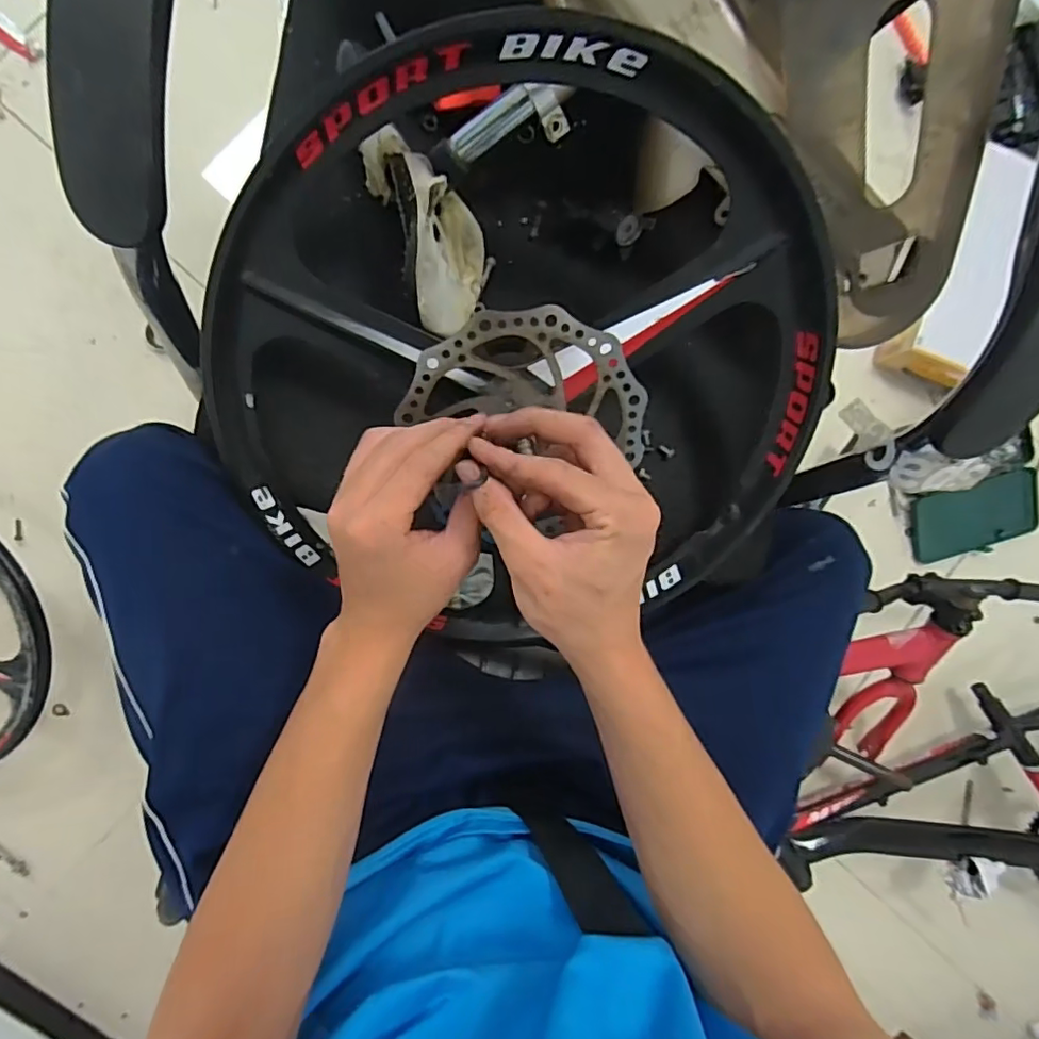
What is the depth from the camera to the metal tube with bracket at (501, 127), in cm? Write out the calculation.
Edges: (431, 152), (572, 94)
Physical size across the view ≈ 10.3 cm
Size in the image = √((572 - 431)² + (152 - 94)²) = 152 px
Focal length ≈ 610 px
Distance from the camera = focal length × physical size / size in the image = 610 × 10.3 / 152 = 41.3 cm
